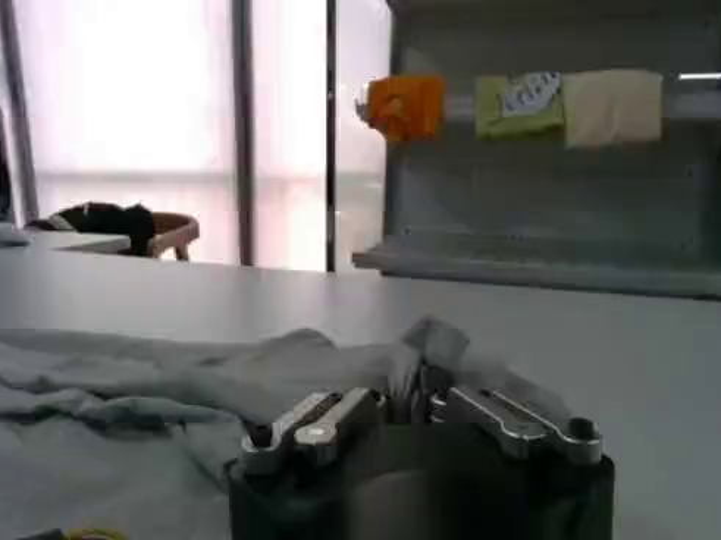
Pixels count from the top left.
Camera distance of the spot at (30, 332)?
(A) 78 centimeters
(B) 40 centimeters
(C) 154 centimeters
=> B
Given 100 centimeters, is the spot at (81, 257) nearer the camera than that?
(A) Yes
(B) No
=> A
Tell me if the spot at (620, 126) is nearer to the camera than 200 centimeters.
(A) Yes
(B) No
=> A
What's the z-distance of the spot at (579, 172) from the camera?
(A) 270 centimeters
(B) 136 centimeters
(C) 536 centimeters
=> B
